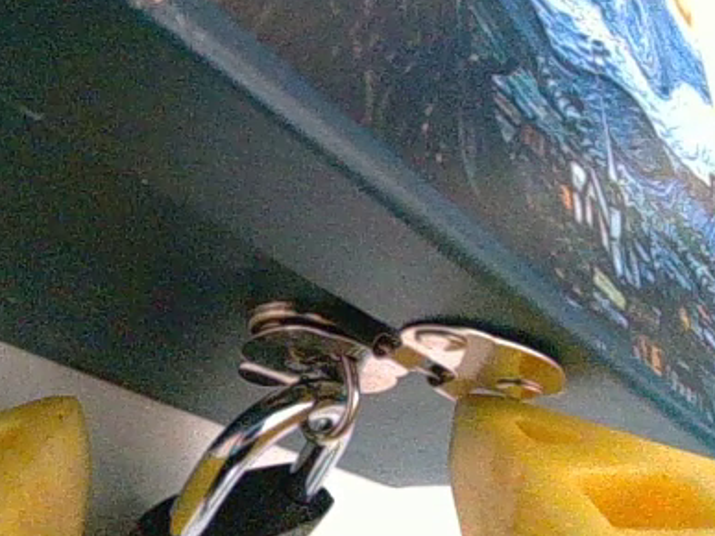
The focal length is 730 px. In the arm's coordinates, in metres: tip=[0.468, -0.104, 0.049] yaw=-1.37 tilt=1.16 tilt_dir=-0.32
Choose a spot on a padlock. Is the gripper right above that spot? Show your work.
Padlock: at (241, 520)
Going straight down, the gripper lands at: (268, 433)
Error right in the picture ≈ 0.000 m
Error up in the picture ≈ -0.010 m
Picture right, in the arm's axes = (cos(yaw), sin(yaw)) = (cos(-1.37), sin(-1.37)) = (0.199, -0.980)
Picture up, in the arm's axes = (-sin(yaw), cos(yaw)) = (0.980, 0.199)
Move = error right × picture right + error up × picture up = 0.000 × (0.199, -0.980) + (-0.010) × (0.980, 0.199) = (-0.010, -0.002) m
Target = tip + move = (0.468, -0.104) + (-0.010, -0.002) = (0.458, -0.106) m
Length of the move = √((-0.010)² + (-0.002)²) = 0.010 m
Lined up (within 0.02 m)? 0.010 < 0.02, so yes
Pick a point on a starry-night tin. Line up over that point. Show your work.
Starry-night tin: at (440, 36)
Going straight down, the gripper lands at: (268, 433)
Error right in the picture ≈ -0.018 m, after correcting for the viewing angle (in raw pixels, the point is right of the landing spot)
Error up in the picture ≈ 0.032 m
Picture right, in the arm's axes = (cos(yaw), sin(yaw)) = (cos(-1.37), sin(-1.37)) = (0.199, -0.980)
Picture up, in the arm's axes = (-sin(yaw), cos(yaw)) = (0.980, 0.199)
Move = error right × picture right + error up × picture up = -0.018 × (0.199, -0.980) + 0.032 × (0.980, 0.199) = (0.028, 0.024) m
Target = tip + move = (0.468, -0.104) + (0.028, 0.024) = (0.496, -0.080) m
Length of the move = √(0.028² + 0.024²) = 0.037 m
Lined up to begin with (within 0.02 m)? 0.037 ≥ 0.02, so no
